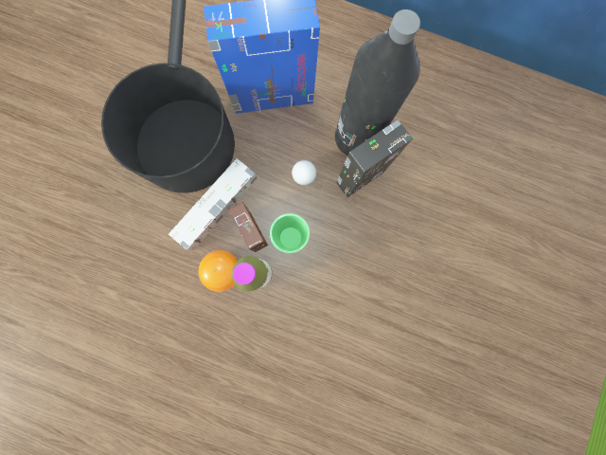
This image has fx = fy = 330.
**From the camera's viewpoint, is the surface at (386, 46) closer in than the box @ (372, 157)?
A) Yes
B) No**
A)

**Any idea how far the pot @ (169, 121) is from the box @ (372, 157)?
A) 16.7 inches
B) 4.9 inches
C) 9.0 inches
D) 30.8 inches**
A)

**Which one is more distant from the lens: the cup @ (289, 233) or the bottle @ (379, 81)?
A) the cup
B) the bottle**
A)

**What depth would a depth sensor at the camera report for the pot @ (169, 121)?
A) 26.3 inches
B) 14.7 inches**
A)

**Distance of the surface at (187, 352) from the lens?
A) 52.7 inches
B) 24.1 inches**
B)

